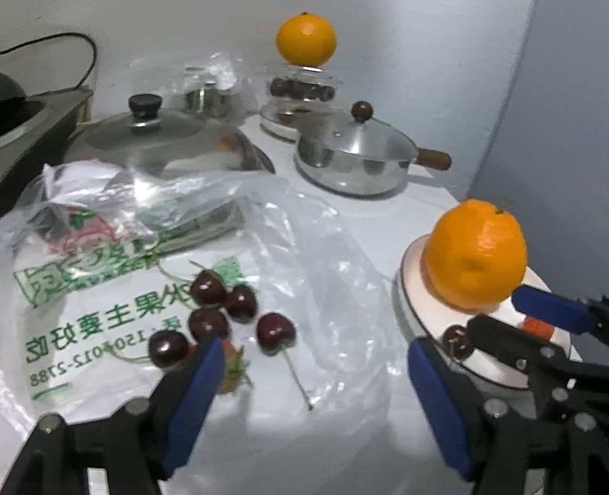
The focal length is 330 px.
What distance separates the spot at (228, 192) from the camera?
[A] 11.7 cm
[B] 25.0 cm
B
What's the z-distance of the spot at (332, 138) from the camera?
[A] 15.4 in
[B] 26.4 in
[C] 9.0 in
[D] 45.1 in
A
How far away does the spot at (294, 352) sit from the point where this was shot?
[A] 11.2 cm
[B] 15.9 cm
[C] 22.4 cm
C
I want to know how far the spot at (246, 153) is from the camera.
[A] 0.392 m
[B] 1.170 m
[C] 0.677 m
A
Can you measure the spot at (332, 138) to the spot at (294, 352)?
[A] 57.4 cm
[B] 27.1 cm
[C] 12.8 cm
B
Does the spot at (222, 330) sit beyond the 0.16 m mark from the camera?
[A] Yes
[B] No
A
